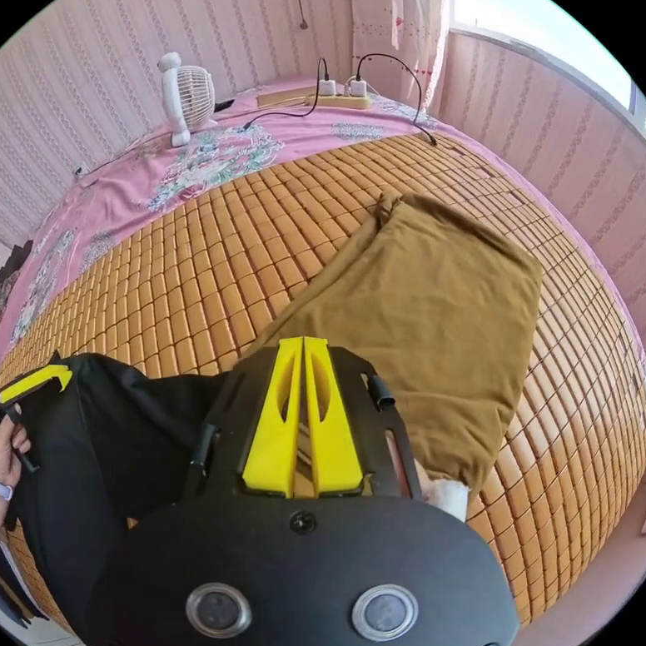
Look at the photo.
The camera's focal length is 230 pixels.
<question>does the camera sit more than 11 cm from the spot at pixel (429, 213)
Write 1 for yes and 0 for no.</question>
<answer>1</answer>
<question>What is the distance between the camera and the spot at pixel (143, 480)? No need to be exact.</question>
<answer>The depth of the spot at pixel (143, 480) is 16 cm.</answer>
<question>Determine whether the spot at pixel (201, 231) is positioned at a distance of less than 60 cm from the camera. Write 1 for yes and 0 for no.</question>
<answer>1</answer>
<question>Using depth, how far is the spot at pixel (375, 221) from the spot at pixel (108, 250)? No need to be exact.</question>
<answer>From the spot at pixel (375, 221) to the spot at pixel (108, 250) it is 49 cm.</answer>
